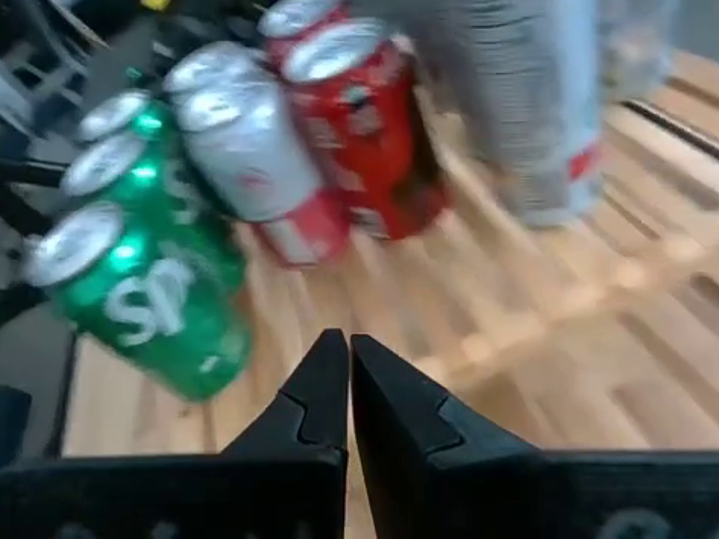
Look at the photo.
how wide would u say the red can at (348, 70) is
(in centimeters)

about 5.6 cm

wondering how long the red can at (348, 70) is
(in centimeters)

about 12.8 cm

What depth does the camera see the green canned beverage at (128, 172) at, in centimeters?

about 27.5 cm

